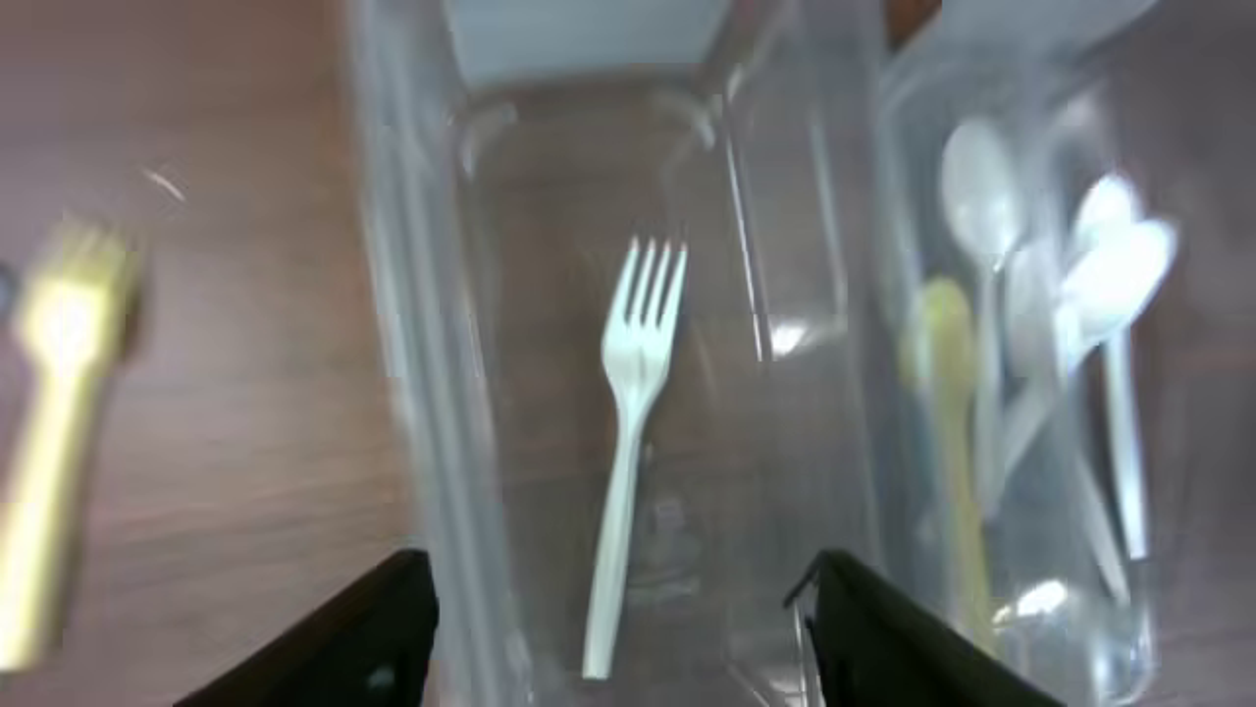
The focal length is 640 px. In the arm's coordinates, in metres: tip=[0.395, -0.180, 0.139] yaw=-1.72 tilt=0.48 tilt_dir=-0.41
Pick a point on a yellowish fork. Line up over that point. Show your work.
Yellowish fork: pixel (57, 425)
Where the gripper would land: (573, 446)
Gap right in the image: about -0.181 m
Gap up in the image: about 0.009 m
Image right, in the arm's axes = (cos(yaw), sin(yaw)) = (cos(-1.72), sin(-1.72)) = (-0.149, -0.989)
Image up, in the arm's axes = (-sin(yaw), cos(yaw)) = (0.989, -0.149)
Move = gap right * image right + gap up * image up = -0.181 * (-0.149, -0.989) + 0.009 * (0.989, -0.149) = (0.036, 0.178) m
New position = tip + move = (0.395, -0.180) + (0.036, 0.178) = (0.431, -0.002) m
Distance to move = sqrt(0.036^2 + 0.178^2) = 0.182 m
Lined up to begin with (within 0.02 m)? 0.182 >= 0.02, so no
